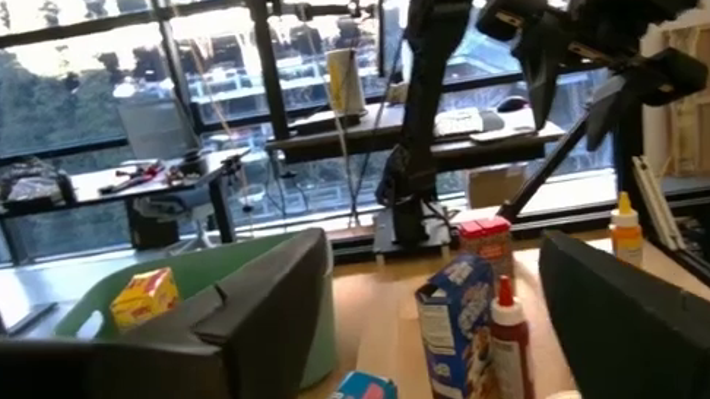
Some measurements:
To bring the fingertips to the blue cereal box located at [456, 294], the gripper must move 5 centimeters to the right, 18 centimeters down and 25 centimeters forward.
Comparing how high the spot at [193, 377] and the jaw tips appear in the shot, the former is lower.
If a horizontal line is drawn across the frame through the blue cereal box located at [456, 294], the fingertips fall above it.
